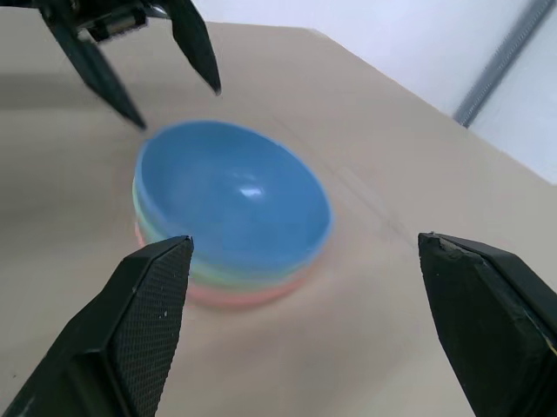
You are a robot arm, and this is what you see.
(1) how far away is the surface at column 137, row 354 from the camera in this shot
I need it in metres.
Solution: 0.064 metres
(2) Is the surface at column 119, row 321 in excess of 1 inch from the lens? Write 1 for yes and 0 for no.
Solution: 1
